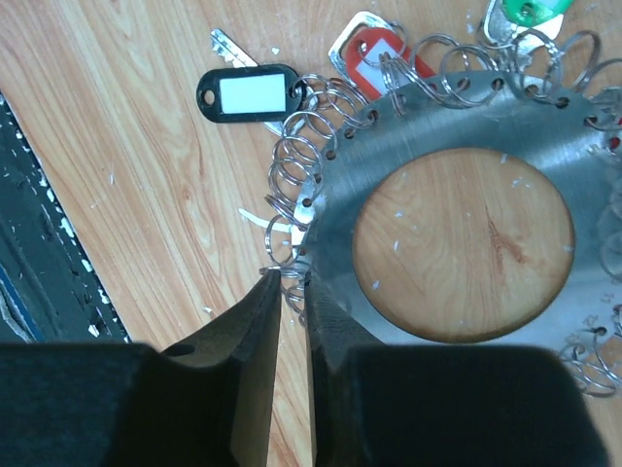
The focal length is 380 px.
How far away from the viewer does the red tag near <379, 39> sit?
About 14.0 centimeters from the camera.
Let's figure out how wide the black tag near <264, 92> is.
Looks like 2.2 centimeters.
